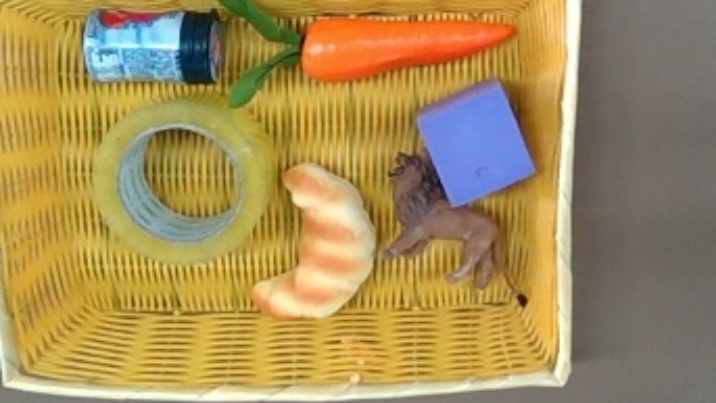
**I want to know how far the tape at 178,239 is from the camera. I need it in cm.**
Somewhere near 54.4 cm.

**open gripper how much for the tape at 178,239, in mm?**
116 mm

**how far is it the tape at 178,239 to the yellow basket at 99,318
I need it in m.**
Around 0.115 m, point to point.

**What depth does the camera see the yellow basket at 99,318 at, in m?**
0.597 m, roughly.

